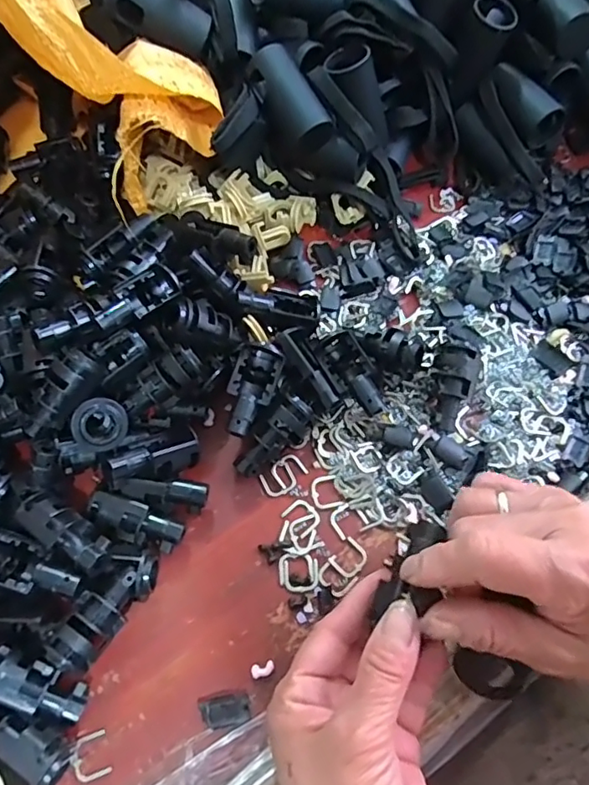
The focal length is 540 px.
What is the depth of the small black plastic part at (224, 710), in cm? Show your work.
Opposite edges: (198, 709), (251, 709)
True span ≈ 2.6 cm
Span in the image = 251 - 198 = 53 px
Depth = focal length · true span / span in the image = 540 · 2.6 / 53 = 26.5 cm
